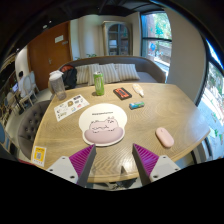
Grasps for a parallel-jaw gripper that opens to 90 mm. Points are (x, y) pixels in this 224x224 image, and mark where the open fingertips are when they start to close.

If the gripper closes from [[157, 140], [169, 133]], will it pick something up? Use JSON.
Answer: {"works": true}

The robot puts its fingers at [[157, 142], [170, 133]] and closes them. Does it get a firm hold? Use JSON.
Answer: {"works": true}

